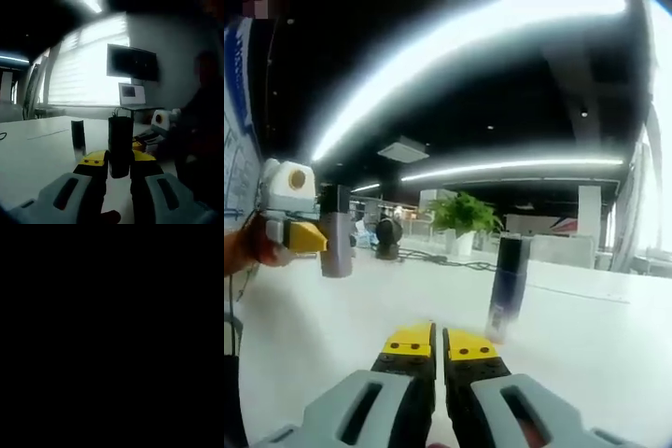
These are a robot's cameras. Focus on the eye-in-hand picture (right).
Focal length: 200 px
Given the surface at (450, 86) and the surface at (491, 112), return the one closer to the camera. That would be the surface at (450, 86).
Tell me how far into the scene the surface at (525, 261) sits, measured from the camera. The surface at (525, 261) sits about 19.2 cm away.
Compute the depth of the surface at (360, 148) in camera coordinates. 400.1 cm from the camera.
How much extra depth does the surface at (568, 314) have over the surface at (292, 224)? 12.8 cm behind.
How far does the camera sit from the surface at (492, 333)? Roughly 18.9 cm from the viewpoint.
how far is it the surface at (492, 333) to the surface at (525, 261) Approximately 8.7 cm.
